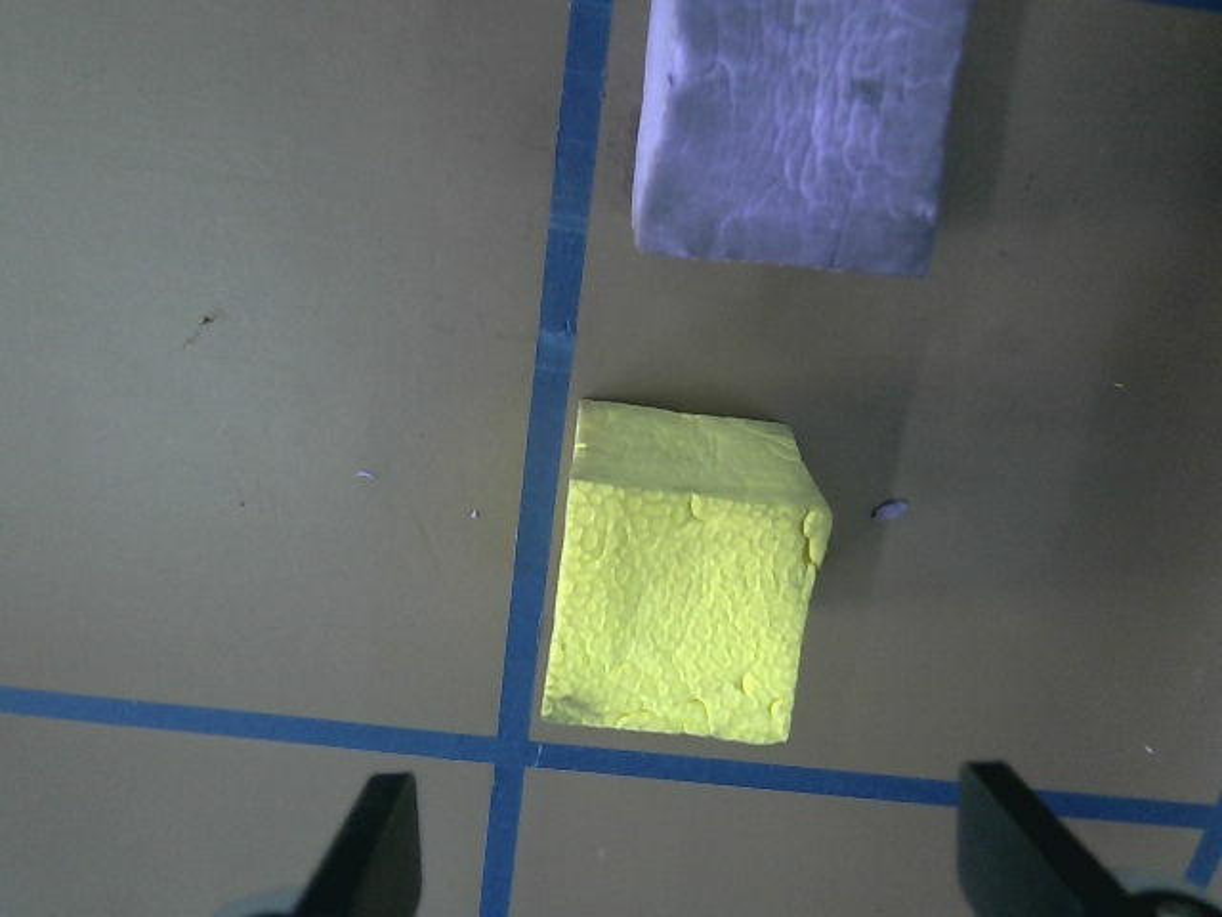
the yellow block near <678, 581> actual length: 8.3 cm
width across the yellow block near <678, 581>: 5.6 cm
nearer the camera, the yellow block near <678, 581> or the purple block near <795, 125>: The purple block
